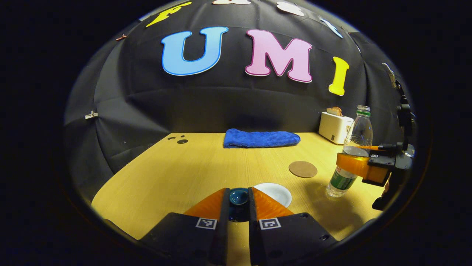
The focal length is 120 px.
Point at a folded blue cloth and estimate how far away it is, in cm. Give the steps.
Pixel: (260, 138)
Endpoints: (224, 138), (300, 138)
Size in the image = 300 - 224 = 76 px
Real size ≈ 36.0 cm
Distance = focal length × real size / size in the image = 120 × 36.0 / 76 = 56.8 cm
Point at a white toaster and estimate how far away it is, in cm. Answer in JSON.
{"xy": [335, 127], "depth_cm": 48.4}
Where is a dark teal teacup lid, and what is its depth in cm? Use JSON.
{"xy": [238, 197], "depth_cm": 12.1}
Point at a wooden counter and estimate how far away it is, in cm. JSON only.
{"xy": [191, 169], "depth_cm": 34.4}
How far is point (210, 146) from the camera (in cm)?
53.0
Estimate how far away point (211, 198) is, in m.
0.107
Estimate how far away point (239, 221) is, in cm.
9.4
